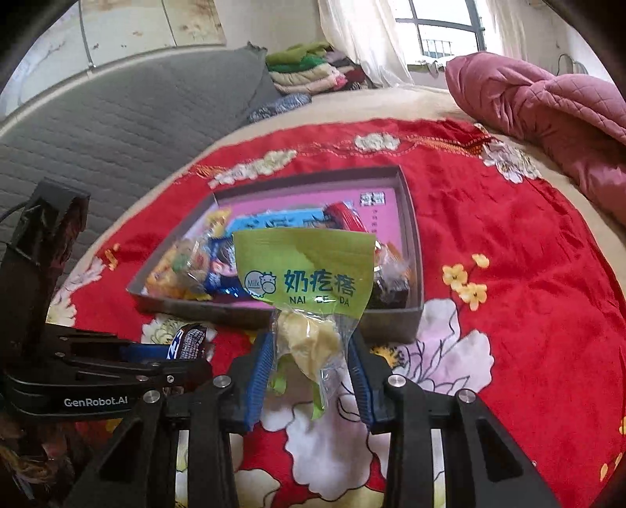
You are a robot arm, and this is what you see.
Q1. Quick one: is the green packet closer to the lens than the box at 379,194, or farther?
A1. closer

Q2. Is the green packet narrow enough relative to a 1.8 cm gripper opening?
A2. Nope.

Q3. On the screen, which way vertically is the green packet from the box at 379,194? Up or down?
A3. down

